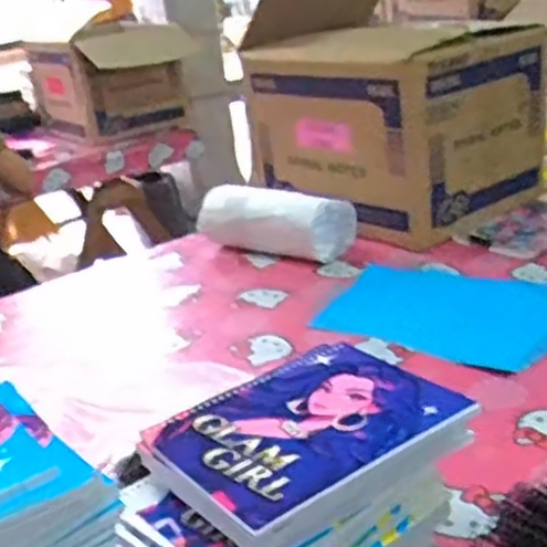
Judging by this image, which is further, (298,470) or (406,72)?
(406,72)

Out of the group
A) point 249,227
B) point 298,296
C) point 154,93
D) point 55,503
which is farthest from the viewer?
point 154,93

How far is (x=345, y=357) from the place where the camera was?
0.662 metres

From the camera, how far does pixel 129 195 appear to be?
94.14 inches

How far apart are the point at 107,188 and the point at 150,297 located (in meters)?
1.144

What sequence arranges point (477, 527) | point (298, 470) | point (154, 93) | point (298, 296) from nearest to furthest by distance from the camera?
point (298, 470) → point (477, 527) → point (298, 296) → point (154, 93)

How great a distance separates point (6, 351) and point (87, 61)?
1.315m

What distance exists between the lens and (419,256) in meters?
1.266

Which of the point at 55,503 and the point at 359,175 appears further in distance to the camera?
the point at 359,175

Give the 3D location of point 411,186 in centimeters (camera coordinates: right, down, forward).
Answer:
(21.0, -13.2, 125.4)

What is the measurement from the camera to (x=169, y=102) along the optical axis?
2.357 m

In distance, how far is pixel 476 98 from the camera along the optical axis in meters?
1.276

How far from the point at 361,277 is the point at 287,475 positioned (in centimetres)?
73.9

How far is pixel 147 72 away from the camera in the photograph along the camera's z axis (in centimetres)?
231.4

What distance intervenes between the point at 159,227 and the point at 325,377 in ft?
6.725

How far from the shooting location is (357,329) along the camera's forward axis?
3.551 ft

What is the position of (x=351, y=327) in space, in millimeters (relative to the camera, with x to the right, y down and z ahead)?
(105, 72, 1090)

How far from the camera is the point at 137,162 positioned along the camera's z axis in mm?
2290

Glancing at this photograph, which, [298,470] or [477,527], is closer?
[298,470]

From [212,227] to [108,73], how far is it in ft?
3.618

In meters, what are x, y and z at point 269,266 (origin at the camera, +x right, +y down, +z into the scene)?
(-0.007, -0.010, 1.311)

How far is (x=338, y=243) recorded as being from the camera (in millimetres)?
1268

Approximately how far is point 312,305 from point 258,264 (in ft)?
0.621
